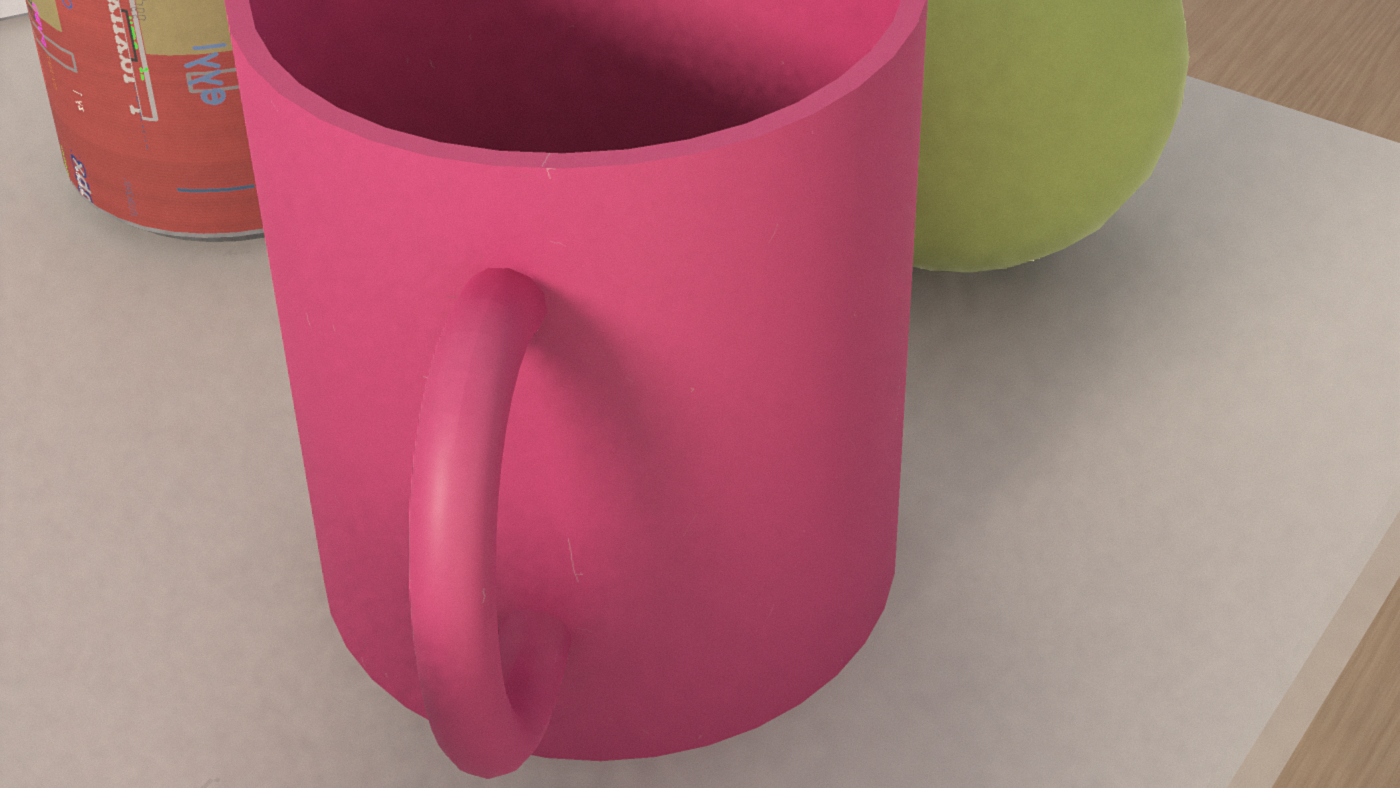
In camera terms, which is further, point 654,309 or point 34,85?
point 34,85

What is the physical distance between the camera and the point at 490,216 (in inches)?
10.53

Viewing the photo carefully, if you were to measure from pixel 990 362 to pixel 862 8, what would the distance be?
0.093 meters

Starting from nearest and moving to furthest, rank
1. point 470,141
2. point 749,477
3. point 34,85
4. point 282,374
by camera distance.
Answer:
point 749,477 < point 470,141 < point 282,374 < point 34,85

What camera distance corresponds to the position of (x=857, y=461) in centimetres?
31.7

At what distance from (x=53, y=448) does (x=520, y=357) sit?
146mm

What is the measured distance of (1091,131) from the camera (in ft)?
1.223

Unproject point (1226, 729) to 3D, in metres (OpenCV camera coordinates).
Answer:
(0.076, 0.048, 0.332)

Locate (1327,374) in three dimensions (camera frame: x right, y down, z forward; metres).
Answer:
(0.106, -0.003, 0.391)

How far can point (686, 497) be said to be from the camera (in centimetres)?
29.8

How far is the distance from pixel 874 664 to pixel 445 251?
0.348 feet

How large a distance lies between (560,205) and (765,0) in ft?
0.279

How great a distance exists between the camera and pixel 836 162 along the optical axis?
278mm

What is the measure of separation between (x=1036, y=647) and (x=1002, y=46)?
0.095 metres

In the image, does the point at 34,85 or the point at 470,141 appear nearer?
the point at 470,141

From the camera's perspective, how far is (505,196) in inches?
10.44

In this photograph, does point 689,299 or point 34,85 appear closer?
point 689,299

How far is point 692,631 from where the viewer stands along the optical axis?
315 millimetres

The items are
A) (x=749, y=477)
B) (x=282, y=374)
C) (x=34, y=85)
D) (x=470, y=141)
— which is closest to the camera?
(x=749, y=477)

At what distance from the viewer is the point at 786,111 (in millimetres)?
270

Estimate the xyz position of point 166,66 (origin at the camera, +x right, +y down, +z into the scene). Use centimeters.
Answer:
(-9.1, -5.6, 39.4)

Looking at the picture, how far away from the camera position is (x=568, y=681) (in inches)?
12.54
